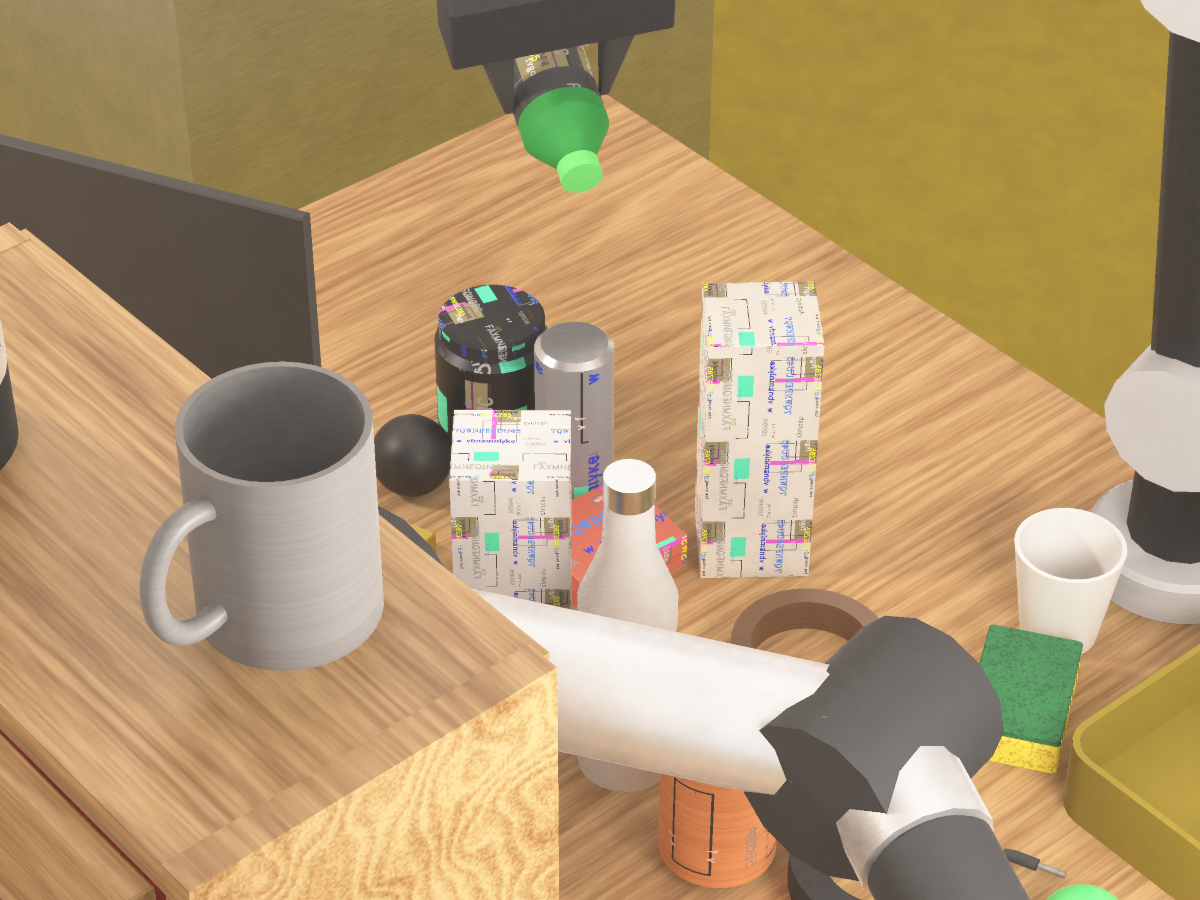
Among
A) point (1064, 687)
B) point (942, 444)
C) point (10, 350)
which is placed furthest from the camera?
point (942, 444)

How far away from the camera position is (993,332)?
123.19 inches

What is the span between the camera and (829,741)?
1407 millimetres

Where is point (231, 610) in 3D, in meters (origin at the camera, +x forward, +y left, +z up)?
(1.141, 0.147, -0.064)

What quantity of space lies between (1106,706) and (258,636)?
758 mm

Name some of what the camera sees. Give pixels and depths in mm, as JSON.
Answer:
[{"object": "sponge", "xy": [1031, 693], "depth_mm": 1792}, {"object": "ball", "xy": [412, 455], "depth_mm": 1941}]

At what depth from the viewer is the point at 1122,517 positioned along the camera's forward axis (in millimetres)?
1913

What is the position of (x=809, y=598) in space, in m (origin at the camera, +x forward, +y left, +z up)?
(1.867, -0.136, -0.097)

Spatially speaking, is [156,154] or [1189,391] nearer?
[1189,391]

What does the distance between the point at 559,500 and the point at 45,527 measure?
51.0cm

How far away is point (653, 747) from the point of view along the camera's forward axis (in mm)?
1445

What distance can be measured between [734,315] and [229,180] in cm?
99.6

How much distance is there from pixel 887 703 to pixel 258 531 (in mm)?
433

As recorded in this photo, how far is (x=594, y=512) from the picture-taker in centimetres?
192.6

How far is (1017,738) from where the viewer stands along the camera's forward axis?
69.60 inches

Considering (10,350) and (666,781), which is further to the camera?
(666,781)

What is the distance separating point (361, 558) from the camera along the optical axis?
3.745ft

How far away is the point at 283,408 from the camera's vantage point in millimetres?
1164
